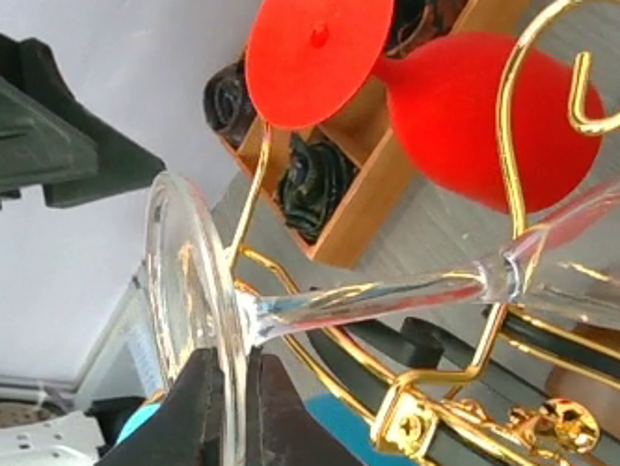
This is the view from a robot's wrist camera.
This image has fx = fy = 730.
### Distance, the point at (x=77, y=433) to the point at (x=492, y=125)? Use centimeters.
45.2 centimeters

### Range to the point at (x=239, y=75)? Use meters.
0.744 meters

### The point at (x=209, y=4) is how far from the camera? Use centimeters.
75.0 centimeters

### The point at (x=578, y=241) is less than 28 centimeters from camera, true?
yep

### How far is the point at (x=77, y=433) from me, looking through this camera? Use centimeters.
61.1 centimeters

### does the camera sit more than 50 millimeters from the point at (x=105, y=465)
yep

